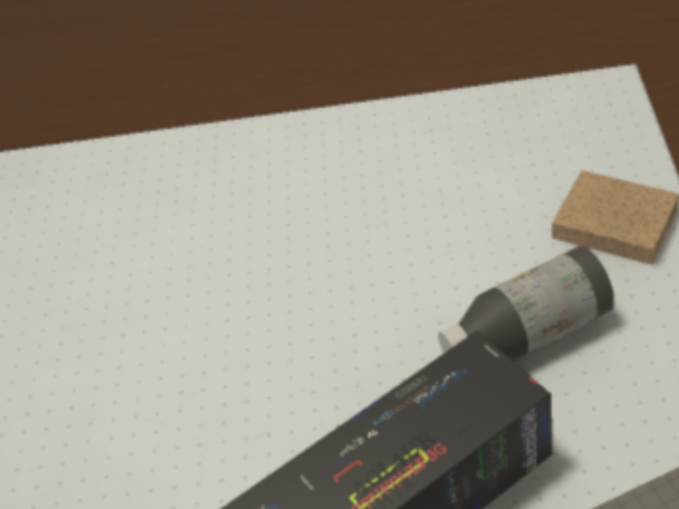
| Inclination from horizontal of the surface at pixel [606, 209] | 0 deg |
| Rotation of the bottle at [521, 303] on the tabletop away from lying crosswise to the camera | 26 deg |
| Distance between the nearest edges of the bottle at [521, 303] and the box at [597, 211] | 3.8 centimeters |
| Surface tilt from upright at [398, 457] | 90 deg |
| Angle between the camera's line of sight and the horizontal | 45 deg |
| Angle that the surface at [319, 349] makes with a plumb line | 90 deg |
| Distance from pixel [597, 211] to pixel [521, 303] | 14.1 centimeters |
